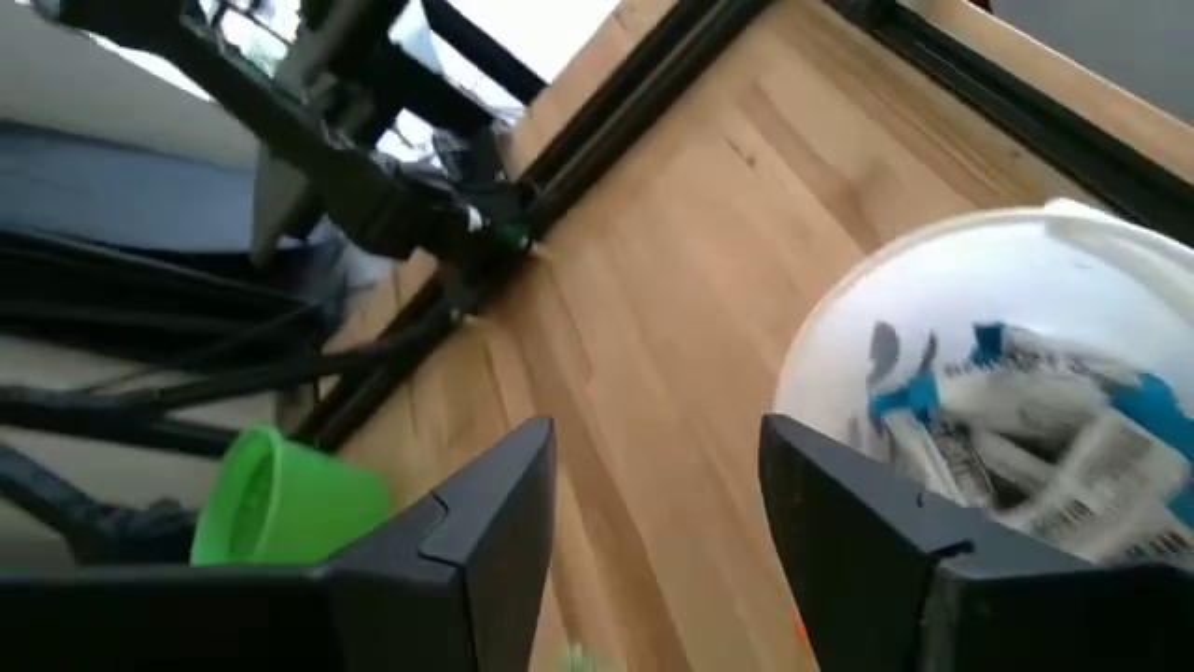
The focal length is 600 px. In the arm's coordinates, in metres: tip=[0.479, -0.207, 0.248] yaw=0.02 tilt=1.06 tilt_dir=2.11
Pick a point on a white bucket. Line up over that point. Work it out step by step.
White bucket: pixel (1051, 269)
Where the gripper would land: (990, 572)
Error right in the image ≈ 0.064 m
Error up in the image ≈ 0.091 m
Image right, in the arm's axes = (cos(yaw), sin(yaw)) = (cos(0.02), sin(0.02)) = (1.000, 0.020)
Image up, in the arm's axes = (-sin(yaw), cos(yaw)) = (-0.020, 1.000)
Move = error right · image right + error up · image up = 0.064 · (1.000, 0.020) + 0.091 · (-0.020, 1.000) = (0.062, 0.092) m
Target = tip + move = (0.479, -0.207) + (0.062, 0.092) = (0.541, -0.115) m
Distance to move = √(0.062² + 0.092²) = 0.111 m
Lined up to begin with (within 0.02 m)? 0.111 ≥ 0.02, so no
